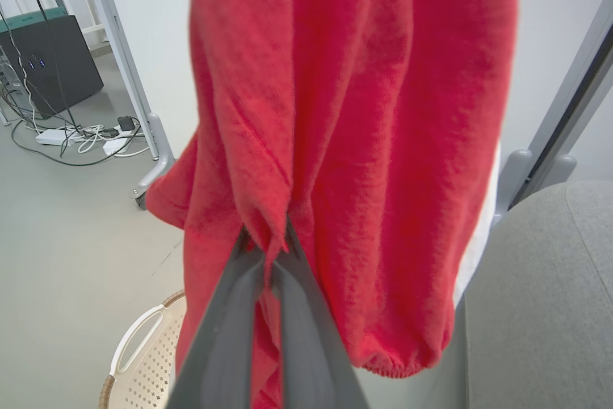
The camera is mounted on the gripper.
width of the dark computer tower in scene: 2 feet
lens-to-dark computer tower distance: 6 feet
